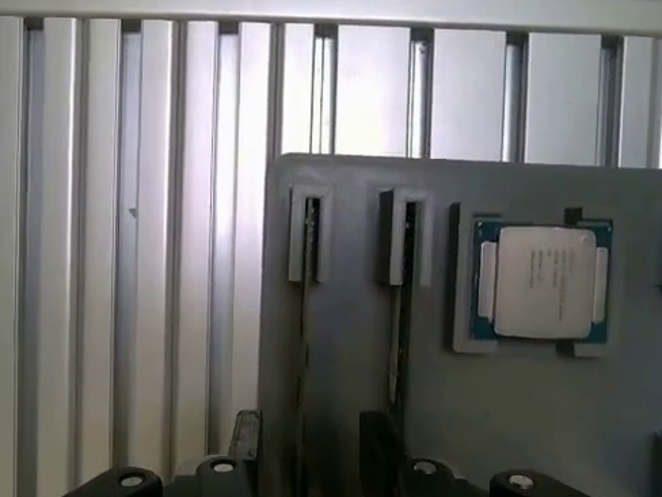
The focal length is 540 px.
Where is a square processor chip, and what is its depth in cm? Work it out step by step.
Pixel: (539, 280)
Endpoints: (473, 279), (606, 282)
Size in pixels = sqrt((606 - 473)^2 + (282 - 279)^2) = 133 px
True size: about 5.1 cm
Depth = focal length * true size / size in pixels = 540 * 5.1 / 133 = 20.7 cm
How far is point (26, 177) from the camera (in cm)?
22.4
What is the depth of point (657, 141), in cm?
22.2
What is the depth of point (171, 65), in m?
0.22
